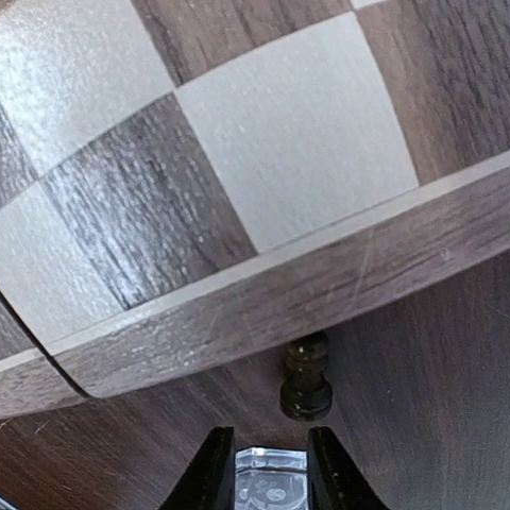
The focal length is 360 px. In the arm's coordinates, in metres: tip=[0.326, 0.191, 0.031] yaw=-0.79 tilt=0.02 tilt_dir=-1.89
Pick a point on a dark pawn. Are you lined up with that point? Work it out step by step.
Dark pawn: pixel (305, 377)
Where the gripper would land: (270, 389)
Offset right in the image ≈ 0.009 m
Offset up in the image ≈ 0.015 m
Image right, in the arm's axes = (cos(yaw), sin(yaw)) = (cos(-0.79), sin(-0.79)) = (0.704, -0.710)
Image up, in the arm's axes = (-sin(yaw), cos(yaw)) = (0.710, 0.704)
Move = offset right * image right + offset up * image up = 0.009 * (0.704, -0.710) + 0.015 * (0.710, 0.704) = (0.017, 0.004) m
New position = tip + move = (0.326, 0.191) + (0.017, 0.004) = (0.343, 0.195) m
Distance to move = sqrt(0.017^2 + 0.004^2) = 0.017 m
Lined up (within 0.02 m)? 0.017 < 0.02, so yes
